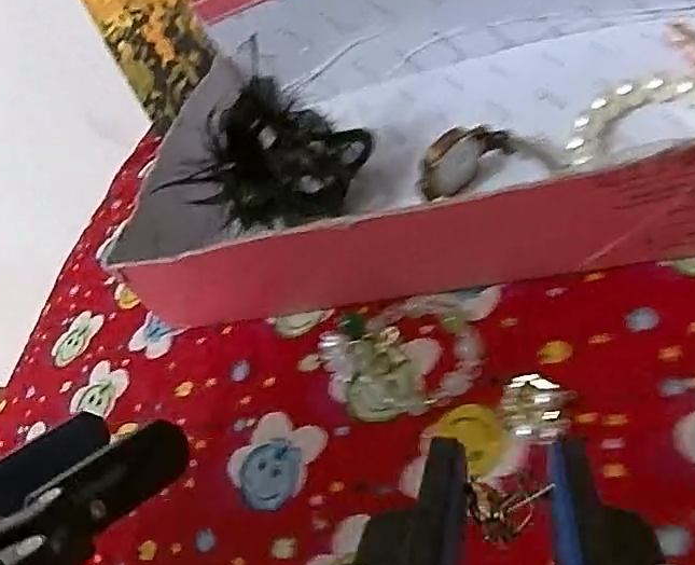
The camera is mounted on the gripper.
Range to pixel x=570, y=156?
The camera is 0.245 m from pixel x=570, y=156.
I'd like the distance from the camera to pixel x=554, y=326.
0.212 m or so.
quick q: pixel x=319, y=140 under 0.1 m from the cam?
No
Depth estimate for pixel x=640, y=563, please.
Roughly 0.079 m from the viewpoint.
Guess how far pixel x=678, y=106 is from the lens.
The camera is 0.244 m from pixel x=678, y=106.
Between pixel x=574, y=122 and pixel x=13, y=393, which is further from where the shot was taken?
The more distant is pixel x=13, y=393.
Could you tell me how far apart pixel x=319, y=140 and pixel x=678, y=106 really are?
About 0.154 m apart.
